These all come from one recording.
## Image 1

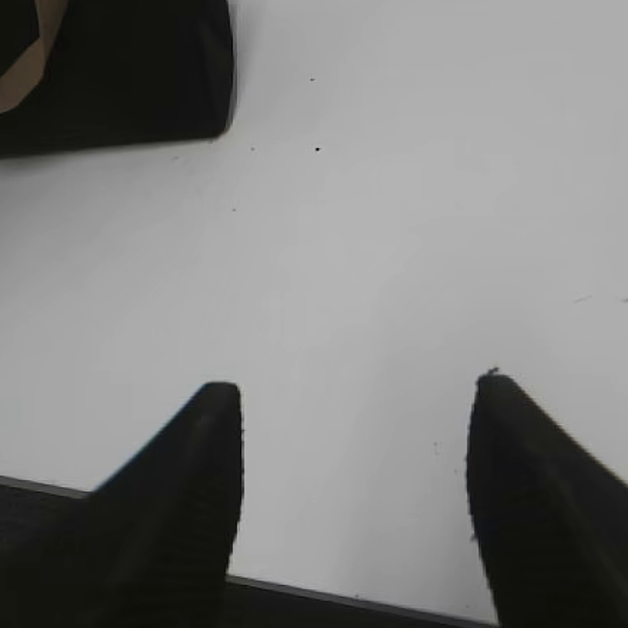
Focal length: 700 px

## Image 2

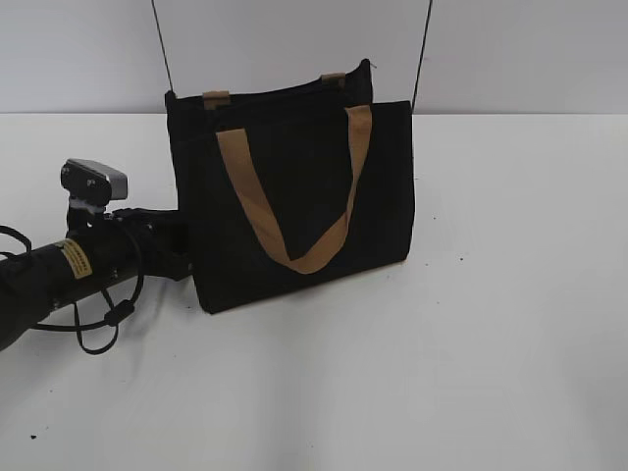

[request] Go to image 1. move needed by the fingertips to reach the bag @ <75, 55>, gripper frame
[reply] 5.9 inches left; 1.1 inches up; 12.5 inches forward
